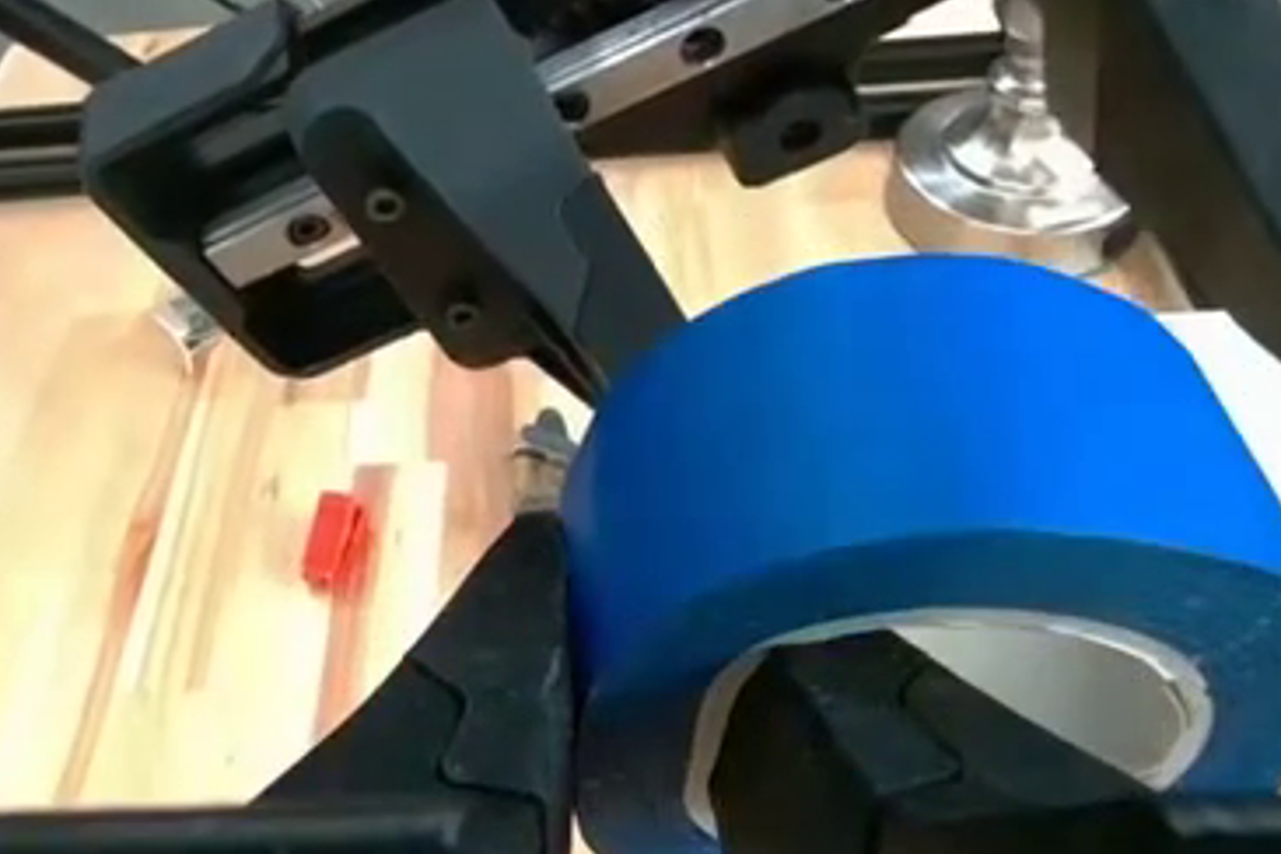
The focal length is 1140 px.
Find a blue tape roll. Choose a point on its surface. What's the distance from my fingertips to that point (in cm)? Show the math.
Where the fingertips would meet: at (644, 553), depth: about 10.9 cm
Blue tape roll: at (922, 435), depth: about 7.3 cm
Forward = object depth - fingertip depth = 7.3 - 10.9 = -3.6 cm
Right of the fingertips: about 1.4 cm
Down from the fingertips: about -1.4 cm
Total distance = sqrt(forward^2 + right^2 + down^2) = sqrt((-3.6)^2 + 1.4^2 + (-1.4)^2) = 4.1 cm
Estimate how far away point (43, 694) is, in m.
0.470
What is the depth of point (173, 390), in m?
0.585
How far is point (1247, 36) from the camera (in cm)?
11.5
